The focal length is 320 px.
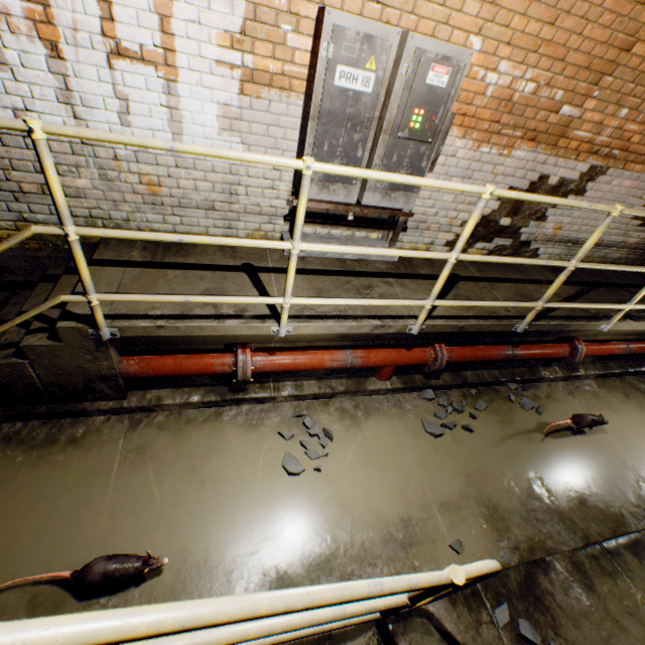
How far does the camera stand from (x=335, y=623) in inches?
67.4

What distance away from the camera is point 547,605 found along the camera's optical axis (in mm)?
2252

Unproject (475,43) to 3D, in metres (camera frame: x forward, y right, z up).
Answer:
(2.71, 1.28, 2.34)

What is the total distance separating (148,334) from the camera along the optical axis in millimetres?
2373

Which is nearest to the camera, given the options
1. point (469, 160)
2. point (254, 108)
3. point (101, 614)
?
point (101, 614)

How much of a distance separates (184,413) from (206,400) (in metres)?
0.22

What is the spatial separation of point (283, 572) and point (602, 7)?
16.5 ft

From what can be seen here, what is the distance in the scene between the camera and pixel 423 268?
3797 mm

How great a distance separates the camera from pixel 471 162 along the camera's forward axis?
3.48 metres

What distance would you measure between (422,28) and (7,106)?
3219 millimetres

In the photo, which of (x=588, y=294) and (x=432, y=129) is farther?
(x=588, y=294)

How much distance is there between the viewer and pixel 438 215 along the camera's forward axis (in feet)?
12.6

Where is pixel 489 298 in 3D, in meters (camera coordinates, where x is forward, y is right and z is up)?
(3.57, 1.84, 0.26)

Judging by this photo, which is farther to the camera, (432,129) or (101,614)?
(432,129)

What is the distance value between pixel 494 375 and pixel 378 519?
233 centimetres

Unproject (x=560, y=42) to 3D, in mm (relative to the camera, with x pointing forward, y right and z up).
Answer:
(2814, 2080, 2441)

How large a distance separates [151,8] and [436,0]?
6.78 feet

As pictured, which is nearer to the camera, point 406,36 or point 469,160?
point 406,36

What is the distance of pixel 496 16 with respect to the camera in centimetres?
258

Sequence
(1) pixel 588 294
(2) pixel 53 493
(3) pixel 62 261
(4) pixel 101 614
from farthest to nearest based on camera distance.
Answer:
(1) pixel 588 294, (3) pixel 62 261, (2) pixel 53 493, (4) pixel 101 614

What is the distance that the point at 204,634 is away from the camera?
0.98 meters

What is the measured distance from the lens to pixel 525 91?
10.1 feet

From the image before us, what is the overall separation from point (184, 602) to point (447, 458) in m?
2.97
